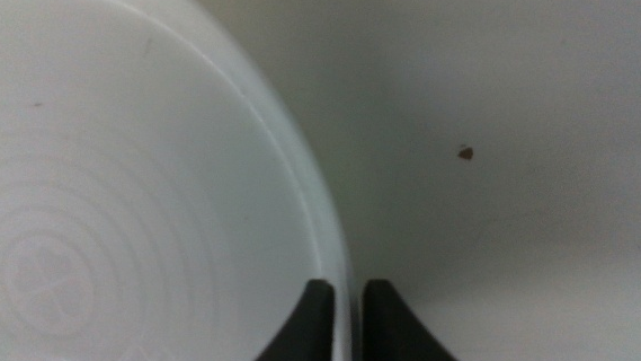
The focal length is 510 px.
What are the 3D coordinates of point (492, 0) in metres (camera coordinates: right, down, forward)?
(0.035, -0.036, 0.105)

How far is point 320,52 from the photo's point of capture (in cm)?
11.3

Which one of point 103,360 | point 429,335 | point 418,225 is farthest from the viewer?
point 103,360

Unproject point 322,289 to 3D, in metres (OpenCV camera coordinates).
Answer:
(0.000, 0.024, 0.110)

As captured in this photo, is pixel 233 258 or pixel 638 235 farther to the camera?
pixel 233 258

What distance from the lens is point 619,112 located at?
4.04 inches

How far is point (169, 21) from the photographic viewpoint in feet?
0.40

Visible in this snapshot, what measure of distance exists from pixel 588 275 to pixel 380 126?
53 millimetres

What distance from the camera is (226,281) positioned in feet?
0.42

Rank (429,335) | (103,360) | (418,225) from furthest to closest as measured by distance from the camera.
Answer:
(103,360) > (418,225) > (429,335)

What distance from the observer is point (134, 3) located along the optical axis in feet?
0.40

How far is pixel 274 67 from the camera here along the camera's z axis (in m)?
0.12

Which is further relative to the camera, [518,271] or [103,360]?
[103,360]

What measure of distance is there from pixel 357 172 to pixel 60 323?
0.09 meters

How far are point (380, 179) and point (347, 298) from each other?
31 mm

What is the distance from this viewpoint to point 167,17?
0.12m

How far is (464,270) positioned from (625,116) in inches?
1.75

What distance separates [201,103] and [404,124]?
0.05m

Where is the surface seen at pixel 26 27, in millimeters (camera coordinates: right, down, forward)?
(-73, -38, 126)

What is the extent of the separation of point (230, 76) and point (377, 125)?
0.04 meters

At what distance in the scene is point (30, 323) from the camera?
137 mm

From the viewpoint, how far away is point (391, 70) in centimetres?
11.1

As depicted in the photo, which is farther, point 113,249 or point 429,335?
point 113,249
